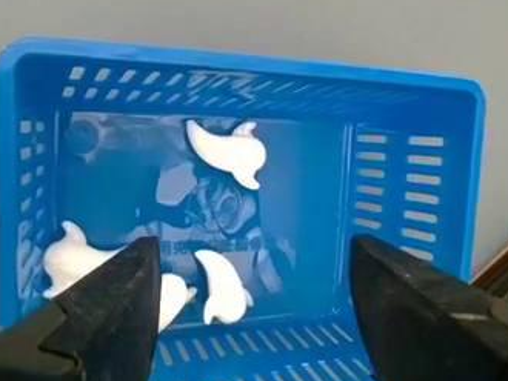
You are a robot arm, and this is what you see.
> Under 0.22 meters from my fingertips to the blue basket at <233, 237>? Write 1 for yes and 0 for no.
1
